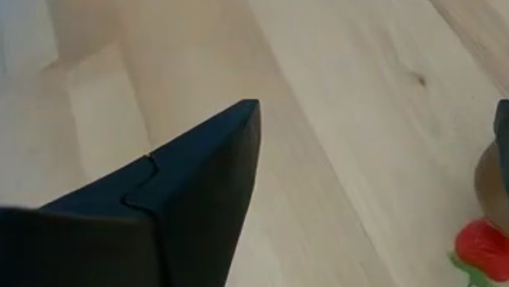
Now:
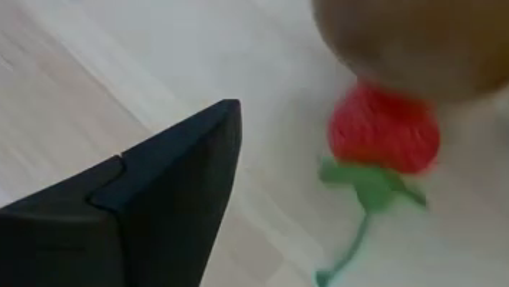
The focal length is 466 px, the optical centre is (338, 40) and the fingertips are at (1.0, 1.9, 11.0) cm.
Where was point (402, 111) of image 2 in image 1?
[500, 241]
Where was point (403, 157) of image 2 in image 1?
[497, 269]
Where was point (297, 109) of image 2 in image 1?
[441, 221]
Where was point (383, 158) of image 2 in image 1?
[482, 265]
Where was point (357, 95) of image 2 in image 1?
[479, 223]
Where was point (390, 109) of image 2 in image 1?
[495, 238]
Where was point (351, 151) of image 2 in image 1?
[466, 255]
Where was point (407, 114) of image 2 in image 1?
[503, 244]
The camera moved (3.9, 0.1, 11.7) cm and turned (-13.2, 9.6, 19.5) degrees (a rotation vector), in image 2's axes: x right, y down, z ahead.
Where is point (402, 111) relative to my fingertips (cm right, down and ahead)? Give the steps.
Match in image 1: (500, 241)
Lens distortion: too large to triangulate
Estimated depth: about 10.9 cm
Right of the camera = (x - centre x) * depth / focal length = (402 - 338) * 10.9 / 466 = 1.5 cm
Down from the camera = (y - centre y) * depth / focal length = (111 - 40) * 10.9 / 466 = 1.7 cm
Offset = (right, down, depth) - fingertips = (1.5, 1.7, 10.9) - (1.0, 1.9, 11.0) = (0.5, -0.2, -0.1) cm
Would the fingertips close on that exact spot? yes
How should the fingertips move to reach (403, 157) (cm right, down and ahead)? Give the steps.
Match in image 1: (497, 269)
Lens distortion: small
With the camera's turn undone = (497, 269) rotated by (13.2, -9.6, -19.5) degrees = (449, 97)
Parallax in y = 97 - 157 = -60 px
Pixels from centre = 97 - 40 = 57 px
Depth = (focal length * move down - pixels from centre * move ahead) / parallax = (466 * 0.1 - 57 * 11.7) / (-60) = (46.6 - 666.9) / (-60) = -620.3 / (-60) = 10.3 cm
Right of the camera = (x - centre x) * depth / focal length = (403 - 338) * 10.3 / 466 = 1.4 cm
Down from the camera = (y - centre y) * depth / focal length = (157 - 40) * 10.3 / 466 = 2.6 cm
Offset = (right, down, depth) - fingertips = (1.4, 2.6, 10.3) - (1.0, 1.9, 11.0) = (0.4, 0.7, -0.7) cm
Would the fingertips close on that exact spot? yes
